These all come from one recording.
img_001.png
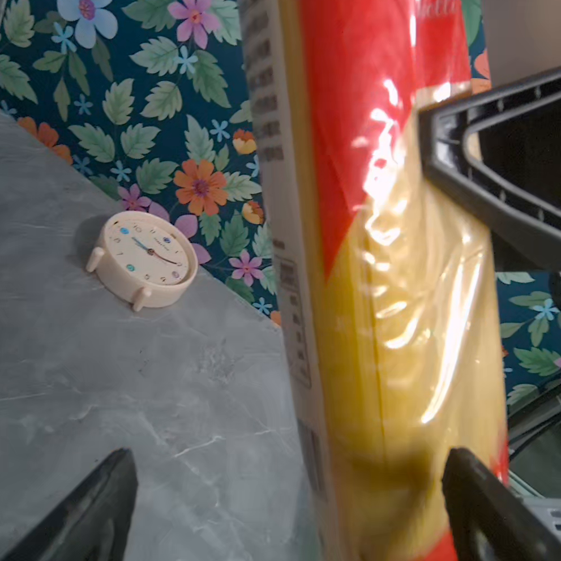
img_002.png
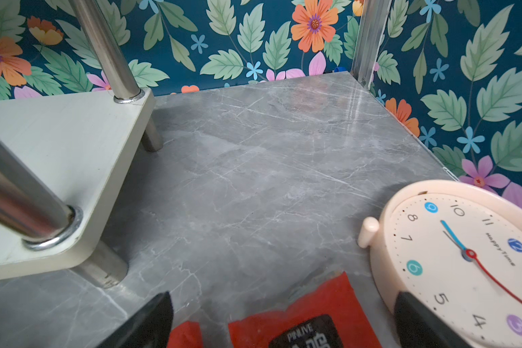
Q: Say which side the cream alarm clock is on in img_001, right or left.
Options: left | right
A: left
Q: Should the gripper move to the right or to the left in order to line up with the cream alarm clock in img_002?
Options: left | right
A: right
